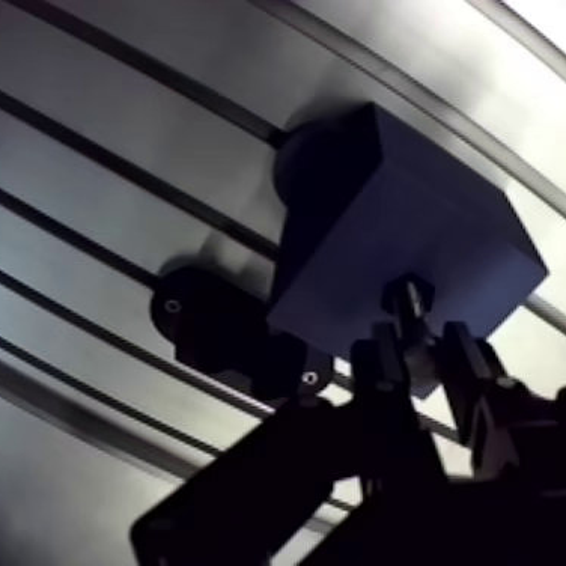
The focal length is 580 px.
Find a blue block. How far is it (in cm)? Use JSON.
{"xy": [396, 214], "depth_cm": 18.5}
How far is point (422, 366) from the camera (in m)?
0.178
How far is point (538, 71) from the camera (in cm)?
22.1
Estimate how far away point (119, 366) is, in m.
0.323
